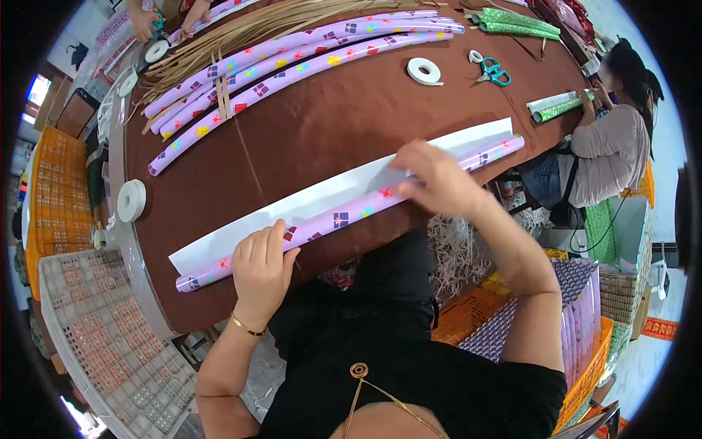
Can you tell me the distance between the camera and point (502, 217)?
25.3 cm

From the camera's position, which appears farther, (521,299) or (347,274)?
(347,274)

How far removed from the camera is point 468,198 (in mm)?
255

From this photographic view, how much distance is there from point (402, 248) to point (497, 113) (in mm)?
390

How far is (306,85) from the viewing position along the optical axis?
334mm

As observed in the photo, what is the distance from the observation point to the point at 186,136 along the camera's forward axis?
0.946 feet

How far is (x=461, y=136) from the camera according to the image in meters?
0.326

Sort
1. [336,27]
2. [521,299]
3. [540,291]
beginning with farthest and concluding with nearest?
1. [336,27]
2. [521,299]
3. [540,291]

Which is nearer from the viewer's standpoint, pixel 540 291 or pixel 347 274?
pixel 540 291

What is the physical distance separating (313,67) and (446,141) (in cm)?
25.6

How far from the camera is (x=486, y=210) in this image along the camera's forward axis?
254 mm

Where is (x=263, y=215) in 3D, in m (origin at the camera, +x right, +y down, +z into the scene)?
(-0.130, -0.004, 0.316)

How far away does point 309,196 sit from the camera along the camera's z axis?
321 millimetres

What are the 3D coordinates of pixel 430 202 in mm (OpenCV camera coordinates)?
(102, -21, 275)

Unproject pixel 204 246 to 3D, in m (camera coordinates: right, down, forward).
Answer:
(-0.229, 0.043, 0.294)

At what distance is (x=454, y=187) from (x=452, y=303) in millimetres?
1078

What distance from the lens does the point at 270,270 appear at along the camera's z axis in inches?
10.15

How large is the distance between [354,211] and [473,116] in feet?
1.003

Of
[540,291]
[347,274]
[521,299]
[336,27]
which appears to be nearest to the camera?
[540,291]

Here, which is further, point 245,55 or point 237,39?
point 237,39

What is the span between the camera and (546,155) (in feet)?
1.754

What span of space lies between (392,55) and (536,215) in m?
1.477

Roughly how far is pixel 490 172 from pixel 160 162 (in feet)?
1.978
